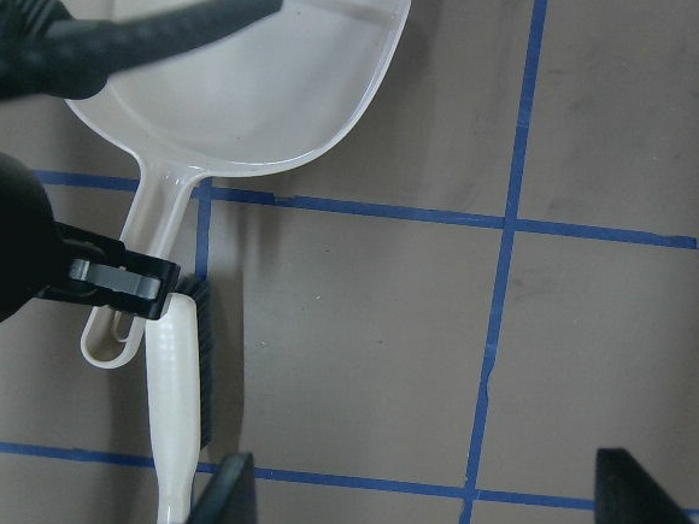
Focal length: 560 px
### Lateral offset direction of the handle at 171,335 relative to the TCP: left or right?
left

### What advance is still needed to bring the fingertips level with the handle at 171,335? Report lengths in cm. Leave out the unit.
24.7

